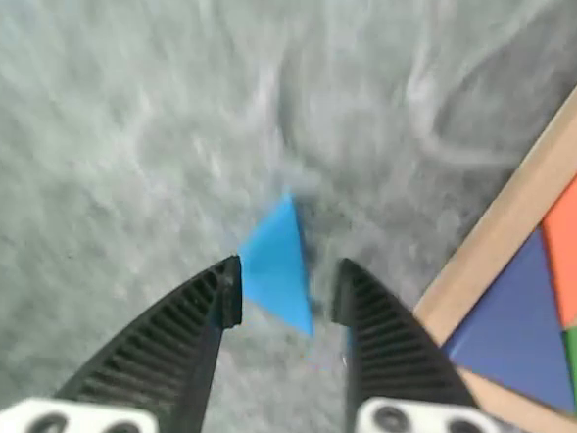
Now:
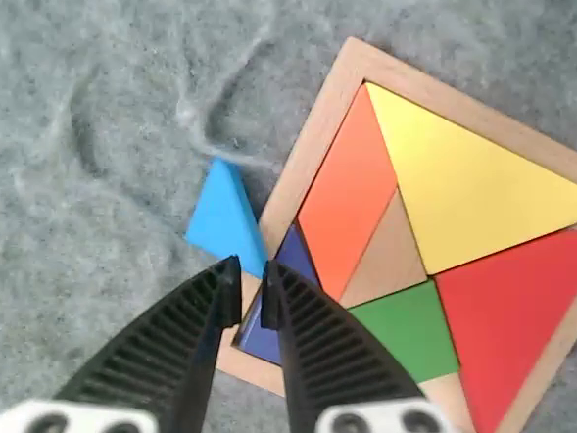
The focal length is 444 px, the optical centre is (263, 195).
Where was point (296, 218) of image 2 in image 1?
[542, 224]
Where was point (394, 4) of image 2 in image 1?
out of view
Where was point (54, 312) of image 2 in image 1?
hidden
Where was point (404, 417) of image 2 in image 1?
on the gripper
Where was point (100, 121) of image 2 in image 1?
[308, 90]
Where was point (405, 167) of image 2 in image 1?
out of view
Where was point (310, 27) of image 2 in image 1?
out of view
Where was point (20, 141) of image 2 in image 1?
[209, 109]
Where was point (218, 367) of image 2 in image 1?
hidden
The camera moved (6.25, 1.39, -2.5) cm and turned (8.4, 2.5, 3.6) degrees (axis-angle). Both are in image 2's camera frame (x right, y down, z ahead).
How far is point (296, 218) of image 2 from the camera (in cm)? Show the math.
In image 1: (542, 224)
Lens distortion: small
Without the rotation = (542, 224) rotated by (-8.4, -2.5, -3.6) degrees = (523, 272)
Parallax in x = 523 − 296 = 227 px
Pixels from centre = 523 − 263 = 260 px
Depth = (focal length × move right − pixels from centre × move ahead) ÷ parallax = (444 × 6.25 − 260 × (-2.5)) ÷ 227 = (2775 − (-650)) ÷ 227 = 3425 ÷ 227 = 15.1 cm
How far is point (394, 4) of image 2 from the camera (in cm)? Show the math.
In image 1: out of view, so can't triangulate
Estimated depth ≈ 14.8 cm
